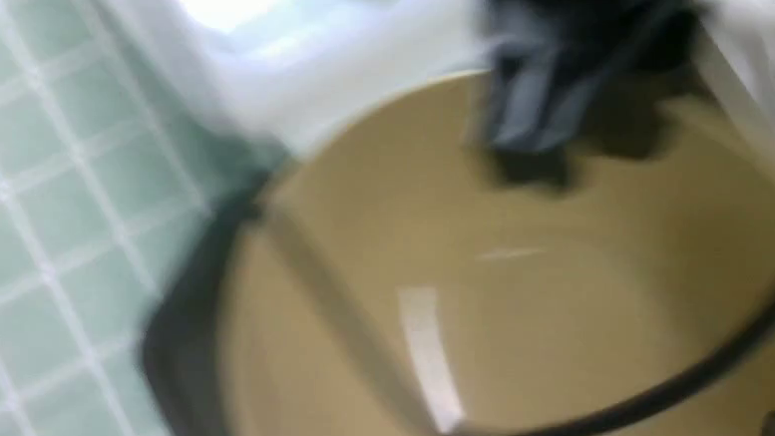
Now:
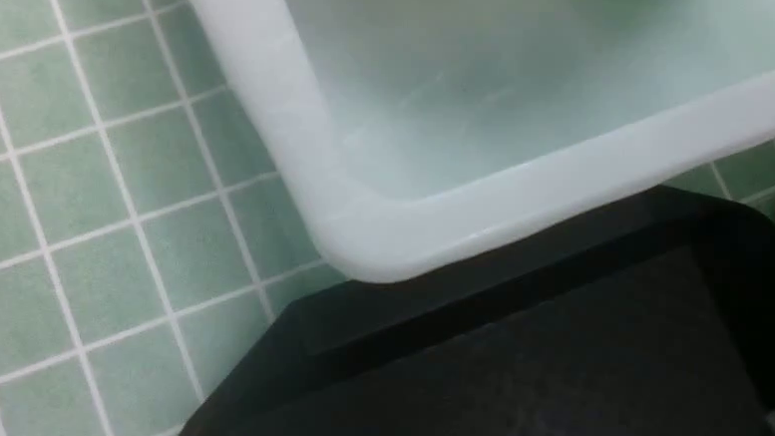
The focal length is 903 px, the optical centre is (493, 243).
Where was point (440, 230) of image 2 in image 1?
[294, 83]
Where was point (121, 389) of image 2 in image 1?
[88, 302]
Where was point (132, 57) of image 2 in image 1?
[64, 17]
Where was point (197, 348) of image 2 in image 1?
[151, 259]
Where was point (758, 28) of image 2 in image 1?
out of view
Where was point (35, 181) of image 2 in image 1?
out of view
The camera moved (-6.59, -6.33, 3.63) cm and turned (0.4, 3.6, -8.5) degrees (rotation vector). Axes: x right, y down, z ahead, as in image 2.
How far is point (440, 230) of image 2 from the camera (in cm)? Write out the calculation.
In image 1: (294, 83)
Lens distortion: small
With the camera's turn undone = (294, 83) rotated by (-0.4, -3.6, 8.5) degrees = (260, 55)
Shift in x = 260 − 440 = -180 px
Pixels from centre = 260 − 493 = -233 px
Depth = (focal length × move right − pixels from centre × move ahead) ÷ shift = (903 × (-6.59) − (-233) × 3.63) ÷ (-180) = (-5950.77 − (-845.79)) ÷ (-180) = -5104.98 ÷ (-180) = 28.4 cm
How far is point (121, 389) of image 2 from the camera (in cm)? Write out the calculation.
In image 1: (88, 302)
Lens distortion: small
With the camera's turn undone = (88, 302) rotated by (-0.4, -3.6, 8.5) degrees = (13, 244)
Shift in y = 244 − 389 = -145 px
Pixels from centre = 244 − 243 = 1 px
Depth = (focal length × move down − pixels from centre × move ahead) ÷ shift = (903 × (-6.33) − 1 × 3.63) ÷ (-145) = (-5715.99 − 3.63) ÷ (-145) = -5719.62 ÷ (-145) = 39.4 cm
